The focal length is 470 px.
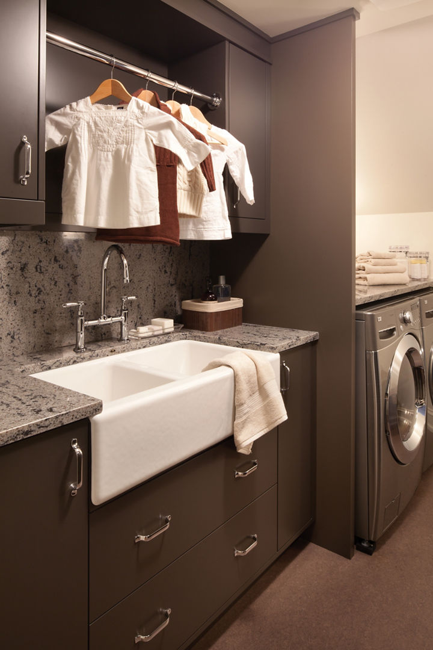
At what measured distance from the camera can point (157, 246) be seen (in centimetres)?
219

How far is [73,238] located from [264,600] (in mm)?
1588

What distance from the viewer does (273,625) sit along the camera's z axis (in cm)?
170

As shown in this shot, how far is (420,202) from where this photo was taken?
328 cm

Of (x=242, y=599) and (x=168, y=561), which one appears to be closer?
(x=168, y=561)

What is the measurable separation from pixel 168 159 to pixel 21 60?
0.50 metres

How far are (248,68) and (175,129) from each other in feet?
2.43

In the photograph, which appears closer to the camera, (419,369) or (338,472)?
(338,472)

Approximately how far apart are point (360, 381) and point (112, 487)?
128 centimetres

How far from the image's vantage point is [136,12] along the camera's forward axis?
1.68m

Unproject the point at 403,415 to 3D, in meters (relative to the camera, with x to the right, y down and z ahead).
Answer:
(0.93, 0.45, 2.34)

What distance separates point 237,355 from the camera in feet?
5.28

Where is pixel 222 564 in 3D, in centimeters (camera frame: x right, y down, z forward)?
(2, 81, 158)

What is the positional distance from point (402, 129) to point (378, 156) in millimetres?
261

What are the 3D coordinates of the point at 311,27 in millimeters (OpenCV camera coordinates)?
(406, -1266, 1995)

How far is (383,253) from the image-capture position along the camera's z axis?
2.80 metres

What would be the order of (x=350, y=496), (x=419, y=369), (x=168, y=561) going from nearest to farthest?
1. (x=168, y=561)
2. (x=350, y=496)
3. (x=419, y=369)

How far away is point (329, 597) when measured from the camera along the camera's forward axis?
184 centimetres

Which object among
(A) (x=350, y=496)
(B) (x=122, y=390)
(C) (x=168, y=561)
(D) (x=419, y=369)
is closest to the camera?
(C) (x=168, y=561)

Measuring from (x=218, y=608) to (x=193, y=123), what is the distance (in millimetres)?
1715

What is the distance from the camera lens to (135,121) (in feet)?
4.88

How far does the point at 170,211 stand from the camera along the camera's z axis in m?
1.57

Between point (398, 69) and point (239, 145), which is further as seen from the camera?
point (398, 69)
